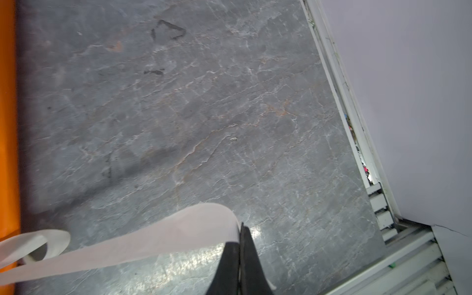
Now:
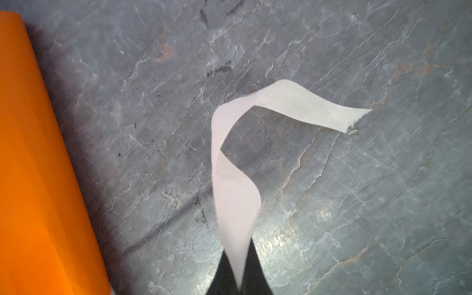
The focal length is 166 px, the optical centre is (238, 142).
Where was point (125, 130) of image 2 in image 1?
[61, 90]
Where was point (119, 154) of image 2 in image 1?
[49, 108]
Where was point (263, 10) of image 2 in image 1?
[195, 45]
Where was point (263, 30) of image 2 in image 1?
[192, 57]
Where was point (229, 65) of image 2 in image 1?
[162, 71]
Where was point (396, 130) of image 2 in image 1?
[259, 144]
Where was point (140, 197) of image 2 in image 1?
[57, 146]
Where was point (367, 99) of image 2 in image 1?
[246, 120]
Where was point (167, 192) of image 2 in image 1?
[83, 148]
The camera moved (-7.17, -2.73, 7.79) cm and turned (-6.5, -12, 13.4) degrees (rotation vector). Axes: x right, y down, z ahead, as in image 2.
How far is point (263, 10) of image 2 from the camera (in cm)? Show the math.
Match in image 1: (195, 45)
Lens distortion: small, but non-square pixels can throw off triangulation
Estimated depth ~ 16.8 cm
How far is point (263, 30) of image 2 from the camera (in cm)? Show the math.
Match in image 1: (192, 57)
Lens distortion: small, but non-square pixels can throw off triangulation
Estimated depth ~ 16.8 cm
